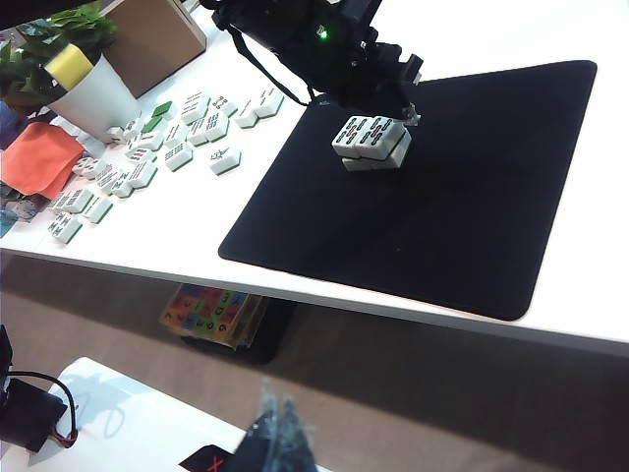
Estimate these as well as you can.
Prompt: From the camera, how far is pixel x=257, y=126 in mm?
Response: about 705 mm

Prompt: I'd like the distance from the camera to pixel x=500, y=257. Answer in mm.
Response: about 360 mm

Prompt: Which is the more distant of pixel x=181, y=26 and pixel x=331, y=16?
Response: pixel x=181, y=26

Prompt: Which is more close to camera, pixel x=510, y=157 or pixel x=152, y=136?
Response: pixel x=510, y=157

